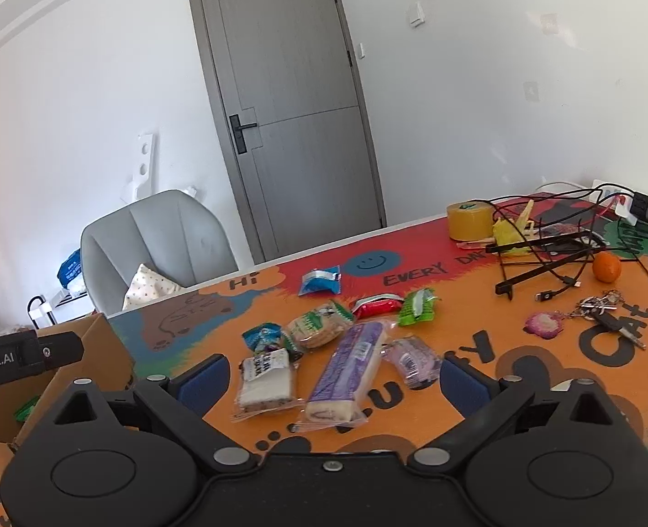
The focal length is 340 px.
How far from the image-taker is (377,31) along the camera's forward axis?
1.377 metres

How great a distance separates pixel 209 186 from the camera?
186.3cm

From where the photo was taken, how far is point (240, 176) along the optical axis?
1883mm

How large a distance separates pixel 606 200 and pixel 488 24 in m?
0.600

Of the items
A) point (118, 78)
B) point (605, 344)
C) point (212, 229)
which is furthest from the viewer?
point (118, 78)

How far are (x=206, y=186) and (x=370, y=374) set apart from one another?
5.956 feet

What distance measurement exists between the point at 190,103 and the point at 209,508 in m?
2.026

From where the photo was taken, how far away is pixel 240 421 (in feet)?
0.916

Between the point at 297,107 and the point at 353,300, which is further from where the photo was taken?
the point at 297,107

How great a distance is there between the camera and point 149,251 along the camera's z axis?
960mm

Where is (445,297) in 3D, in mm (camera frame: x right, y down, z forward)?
(148, 41, 399)

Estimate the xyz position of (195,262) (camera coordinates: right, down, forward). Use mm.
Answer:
(-402, -5, 1017)

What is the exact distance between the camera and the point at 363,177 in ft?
6.723

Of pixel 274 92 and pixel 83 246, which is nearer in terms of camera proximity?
pixel 83 246

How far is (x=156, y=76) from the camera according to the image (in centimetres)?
157.2

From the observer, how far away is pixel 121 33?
1.409 meters

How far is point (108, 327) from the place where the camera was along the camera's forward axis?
1.057 feet

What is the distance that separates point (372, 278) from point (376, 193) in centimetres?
168.7

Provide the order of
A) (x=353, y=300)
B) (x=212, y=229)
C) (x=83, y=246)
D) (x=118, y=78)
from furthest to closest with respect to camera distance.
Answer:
(x=118, y=78)
(x=212, y=229)
(x=83, y=246)
(x=353, y=300)

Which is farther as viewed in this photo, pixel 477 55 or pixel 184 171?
pixel 184 171

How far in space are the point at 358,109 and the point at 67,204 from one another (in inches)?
74.66

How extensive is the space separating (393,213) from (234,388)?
1.787 m

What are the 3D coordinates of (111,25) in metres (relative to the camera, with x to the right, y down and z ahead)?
(-1.281, -1.434, 1.367)
